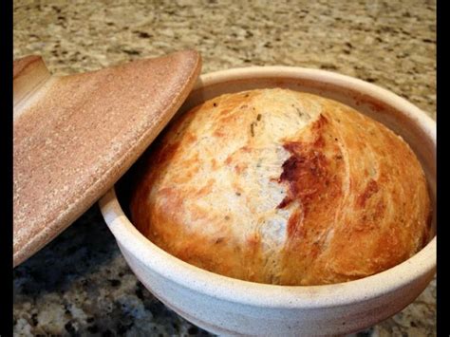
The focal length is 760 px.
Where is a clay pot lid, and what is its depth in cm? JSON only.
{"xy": [84, 136], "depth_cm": 53.3}
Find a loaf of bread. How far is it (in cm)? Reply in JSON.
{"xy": [281, 191], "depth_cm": 51.3}
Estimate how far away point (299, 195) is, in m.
0.51
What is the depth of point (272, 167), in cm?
52.1
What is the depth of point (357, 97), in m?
0.63
